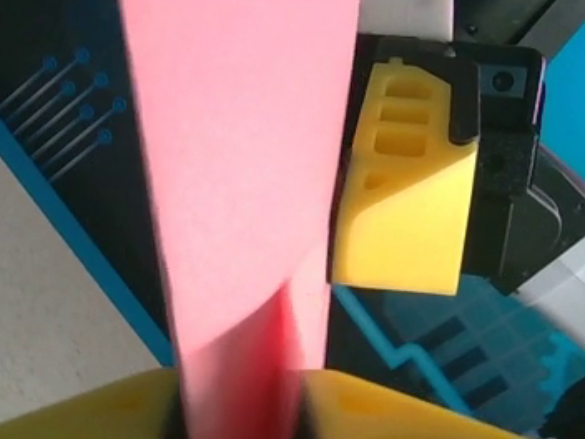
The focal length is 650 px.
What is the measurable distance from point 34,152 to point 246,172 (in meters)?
0.772

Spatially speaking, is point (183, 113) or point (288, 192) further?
point (288, 192)

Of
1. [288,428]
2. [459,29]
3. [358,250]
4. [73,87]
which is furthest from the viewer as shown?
[73,87]

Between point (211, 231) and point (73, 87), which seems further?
point (73, 87)

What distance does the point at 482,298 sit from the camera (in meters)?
0.764

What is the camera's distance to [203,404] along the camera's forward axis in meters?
0.074

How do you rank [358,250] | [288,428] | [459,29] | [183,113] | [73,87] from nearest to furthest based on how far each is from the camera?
[183,113], [288,428], [358,250], [459,29], [73,87]

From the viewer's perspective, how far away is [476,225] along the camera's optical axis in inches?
7.73

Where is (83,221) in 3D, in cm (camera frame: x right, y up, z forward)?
(-26.2, -0.3, 79.4)

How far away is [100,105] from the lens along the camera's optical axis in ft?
2.482

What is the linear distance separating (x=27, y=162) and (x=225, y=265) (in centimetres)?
76.1

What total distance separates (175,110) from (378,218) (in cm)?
6.5

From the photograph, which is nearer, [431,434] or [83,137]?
[431,434]

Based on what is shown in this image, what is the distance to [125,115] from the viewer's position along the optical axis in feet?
2.482

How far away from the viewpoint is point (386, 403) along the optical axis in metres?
0.080

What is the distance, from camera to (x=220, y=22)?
71mm

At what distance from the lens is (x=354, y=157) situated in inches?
5.23

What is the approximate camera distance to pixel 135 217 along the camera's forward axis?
2.580 ft

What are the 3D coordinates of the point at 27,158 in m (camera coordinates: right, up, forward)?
(-0.328, 0.074, 0.770)

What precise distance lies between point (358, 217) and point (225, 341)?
50 mm

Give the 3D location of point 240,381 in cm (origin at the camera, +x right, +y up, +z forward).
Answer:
(-0.6, -1.9, 7.9)

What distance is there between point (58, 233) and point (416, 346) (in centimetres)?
43.5

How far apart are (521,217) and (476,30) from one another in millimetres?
79
